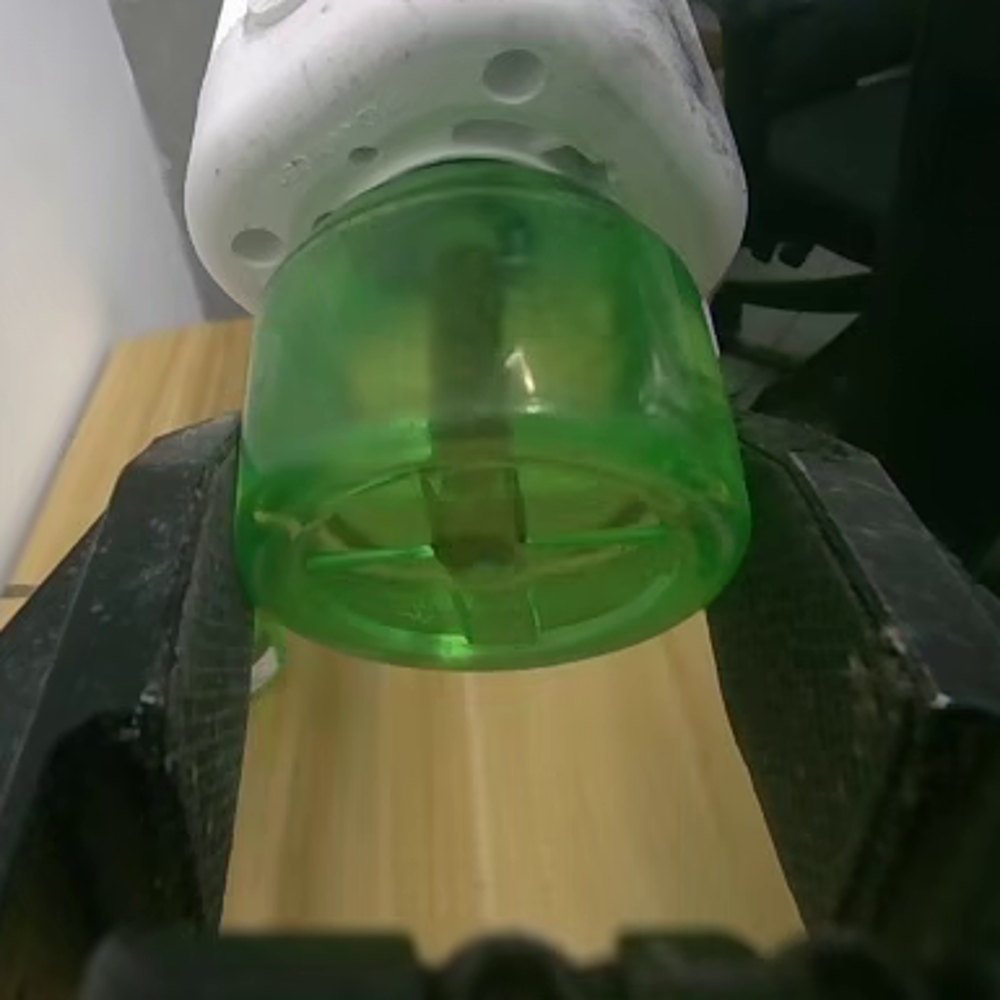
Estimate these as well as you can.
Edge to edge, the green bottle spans 37 millimetres.
